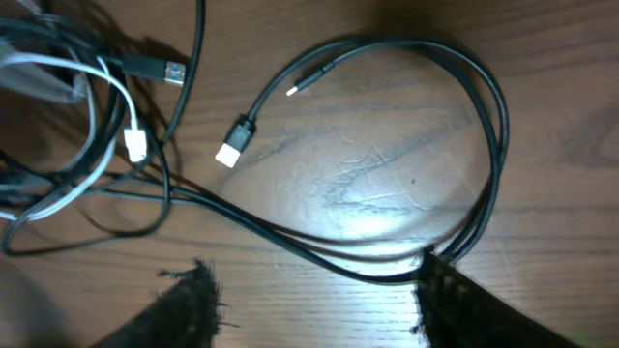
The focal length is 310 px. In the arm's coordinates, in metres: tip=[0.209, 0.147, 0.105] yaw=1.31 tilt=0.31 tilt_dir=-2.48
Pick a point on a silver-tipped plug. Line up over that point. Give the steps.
Silver-tipped plug: pixel (233, 149)
Going straight down, the gripper lands at: (352, 184)
Offset right in the picture ≈ -0.081 m
Offset up in the picture ≈ 0.020 m
Picture right, in the arm's axes = (cos(yaw), sin(yaw)) = (cos(1.31), sin(1.31)) = (0.258, 0.966)
Picture up, in the arm's axes = (-sin(yaw), cos(yaw)) = (-0.966, 0.258)
Move = offset right × picture right + offset up × picture up = -0.081 × (0.258, 0.966) + 0.020 × (-0.966, 0.258) = (-0.040, -0.073) m
New position = tip + move = (0.209, 0.147) + (-0.040, -0.073) = (0.169, 0.074) m
Distance to move = √((-0.040)² + (-0.073)²) = 0.083 m
Lined up before the move (within 0.02 m)? 0.083 ≥ 0.02, so no
